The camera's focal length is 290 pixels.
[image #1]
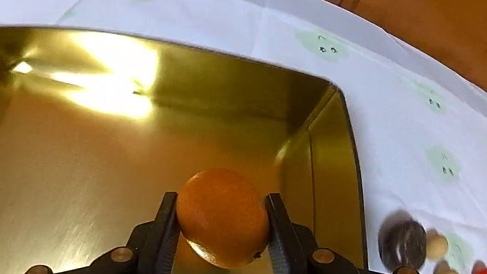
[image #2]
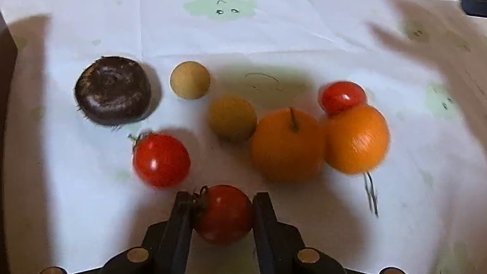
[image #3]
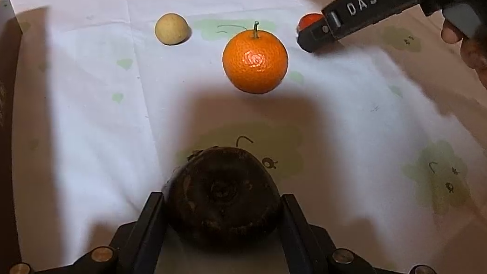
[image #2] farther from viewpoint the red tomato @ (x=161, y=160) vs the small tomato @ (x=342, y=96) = the small tomato
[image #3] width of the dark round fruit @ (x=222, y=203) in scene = 4.3 centimetres
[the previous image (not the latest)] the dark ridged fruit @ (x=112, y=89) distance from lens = 15.1 centimetres
